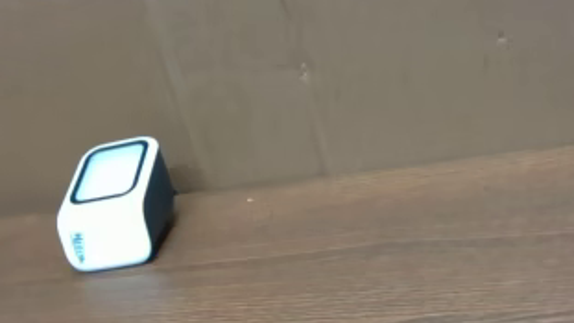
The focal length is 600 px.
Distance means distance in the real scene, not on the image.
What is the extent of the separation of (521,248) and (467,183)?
126mm

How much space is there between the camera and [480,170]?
0.574 metres

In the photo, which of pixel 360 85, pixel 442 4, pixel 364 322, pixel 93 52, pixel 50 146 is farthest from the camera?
pixel 50 146

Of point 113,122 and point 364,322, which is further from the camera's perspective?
point 113,122

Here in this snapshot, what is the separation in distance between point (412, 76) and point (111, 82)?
1.091 ft

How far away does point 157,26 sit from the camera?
64.0cm

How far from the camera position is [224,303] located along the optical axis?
1.539ft

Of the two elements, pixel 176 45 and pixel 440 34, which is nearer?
pixel 440 34

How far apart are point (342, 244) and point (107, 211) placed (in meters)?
0.219

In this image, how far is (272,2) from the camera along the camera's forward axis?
599mm

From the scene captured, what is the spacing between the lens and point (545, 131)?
1.910 ft

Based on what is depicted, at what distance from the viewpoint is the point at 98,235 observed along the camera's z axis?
0.560m

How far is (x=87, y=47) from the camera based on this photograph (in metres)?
0.673

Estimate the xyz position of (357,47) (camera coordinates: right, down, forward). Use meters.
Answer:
(0.069, -0.111, 0.596)

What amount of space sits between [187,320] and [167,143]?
28.3 cm

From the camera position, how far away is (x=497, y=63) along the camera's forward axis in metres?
0.568

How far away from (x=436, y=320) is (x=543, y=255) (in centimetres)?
10.1

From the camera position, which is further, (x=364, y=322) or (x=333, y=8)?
(x=333, y=8)

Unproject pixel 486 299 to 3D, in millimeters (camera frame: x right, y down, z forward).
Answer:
(134, 93, 394)

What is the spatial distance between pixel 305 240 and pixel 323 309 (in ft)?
0.358

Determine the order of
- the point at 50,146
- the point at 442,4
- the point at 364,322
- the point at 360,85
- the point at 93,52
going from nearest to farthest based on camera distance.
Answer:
the point at 364,322, the point at 442,4, the point at 360,85, the point at 93,52, the point at 50,146

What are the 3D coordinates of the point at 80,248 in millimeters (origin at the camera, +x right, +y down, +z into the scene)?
(-196, 83, 567)

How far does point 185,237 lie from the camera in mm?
600
